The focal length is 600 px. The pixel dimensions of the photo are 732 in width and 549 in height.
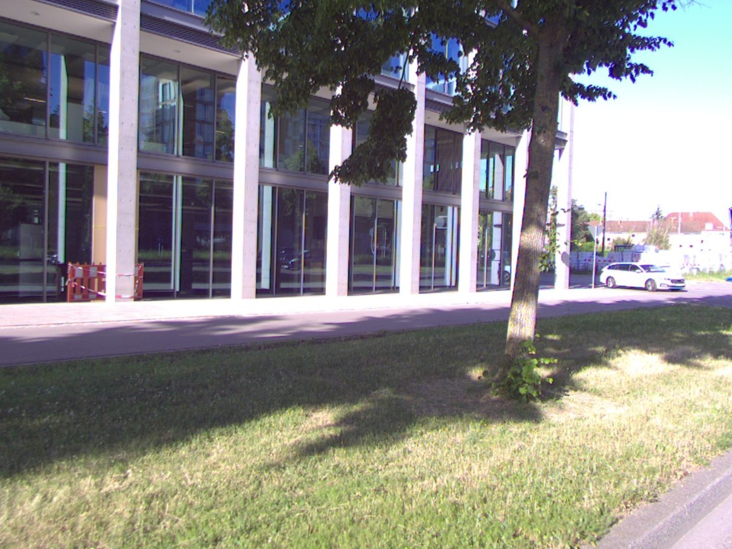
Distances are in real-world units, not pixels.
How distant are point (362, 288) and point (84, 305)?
40.2ft

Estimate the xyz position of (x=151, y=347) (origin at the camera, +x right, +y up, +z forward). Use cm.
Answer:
(-311, -102, 847)

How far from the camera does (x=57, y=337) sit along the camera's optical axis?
28.6 ft

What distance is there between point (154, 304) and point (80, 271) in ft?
9.98

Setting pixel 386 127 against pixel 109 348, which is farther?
pixel 109 348

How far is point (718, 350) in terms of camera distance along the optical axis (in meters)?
9.74

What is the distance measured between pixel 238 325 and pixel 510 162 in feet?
83.0

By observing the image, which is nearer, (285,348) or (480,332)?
(285,348)

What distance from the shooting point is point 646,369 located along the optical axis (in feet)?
26.5

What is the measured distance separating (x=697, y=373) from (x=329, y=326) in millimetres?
6187

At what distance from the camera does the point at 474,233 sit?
24825 mm

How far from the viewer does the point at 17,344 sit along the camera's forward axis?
8.00 m

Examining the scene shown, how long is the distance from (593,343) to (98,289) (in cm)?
1120

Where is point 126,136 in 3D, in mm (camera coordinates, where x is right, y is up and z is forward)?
(-5764, 3213, 13888)

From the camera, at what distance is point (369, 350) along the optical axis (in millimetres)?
8515

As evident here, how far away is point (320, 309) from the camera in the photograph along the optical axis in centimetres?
1462

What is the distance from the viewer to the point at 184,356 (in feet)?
26.9

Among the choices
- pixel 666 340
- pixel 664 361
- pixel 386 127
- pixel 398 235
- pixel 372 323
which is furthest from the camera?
pixel 398 235

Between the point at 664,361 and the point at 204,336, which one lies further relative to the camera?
the point at 204,336

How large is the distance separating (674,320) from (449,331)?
5.87 m

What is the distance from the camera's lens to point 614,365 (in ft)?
27.4

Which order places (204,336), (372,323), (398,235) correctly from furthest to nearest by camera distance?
(398,235)
(372,323)
(204,336)

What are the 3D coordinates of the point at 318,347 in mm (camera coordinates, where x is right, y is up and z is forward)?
(-704, -1028, 8803)
